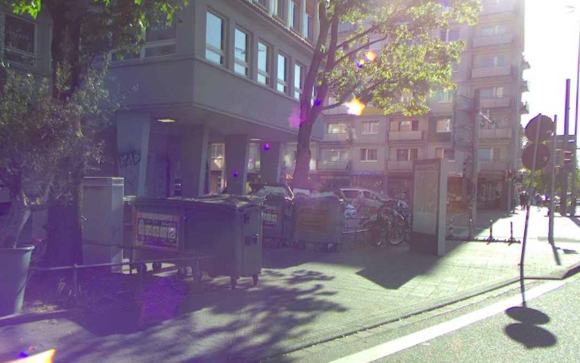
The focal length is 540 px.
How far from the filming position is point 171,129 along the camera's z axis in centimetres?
2554

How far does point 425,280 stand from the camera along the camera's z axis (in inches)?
388

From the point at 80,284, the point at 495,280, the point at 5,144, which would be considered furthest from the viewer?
the point at 495,280

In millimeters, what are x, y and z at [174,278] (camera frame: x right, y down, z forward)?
(-1903, 1539, 8753)

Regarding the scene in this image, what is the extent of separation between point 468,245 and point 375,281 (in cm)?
774

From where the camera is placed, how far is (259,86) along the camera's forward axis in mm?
21962

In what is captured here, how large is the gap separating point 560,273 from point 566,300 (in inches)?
116

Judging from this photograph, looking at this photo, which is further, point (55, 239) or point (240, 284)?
point (240, 284)

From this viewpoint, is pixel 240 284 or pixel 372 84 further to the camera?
pixel 372 84

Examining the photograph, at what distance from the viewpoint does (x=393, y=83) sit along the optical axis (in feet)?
58.8

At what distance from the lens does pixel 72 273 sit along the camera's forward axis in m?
7.40

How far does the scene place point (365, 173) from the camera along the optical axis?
60652mm

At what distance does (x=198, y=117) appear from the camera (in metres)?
20.9

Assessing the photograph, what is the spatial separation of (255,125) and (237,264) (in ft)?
52.2

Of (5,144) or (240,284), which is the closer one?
(5,144)

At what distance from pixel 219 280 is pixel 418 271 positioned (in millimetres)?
4168

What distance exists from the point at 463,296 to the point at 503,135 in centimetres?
4818

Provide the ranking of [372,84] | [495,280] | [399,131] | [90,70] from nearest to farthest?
[90,70] → [495,280] → [372,84] → [399,131]

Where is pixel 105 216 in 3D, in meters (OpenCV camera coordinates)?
(-3.13, 0.57, 8.84)

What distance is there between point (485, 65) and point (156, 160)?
125ft

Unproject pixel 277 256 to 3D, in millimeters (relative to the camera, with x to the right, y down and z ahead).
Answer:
(-289, 1588, 12021)

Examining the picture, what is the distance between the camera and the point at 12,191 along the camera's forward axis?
225 inches

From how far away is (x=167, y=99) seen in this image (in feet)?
58.2
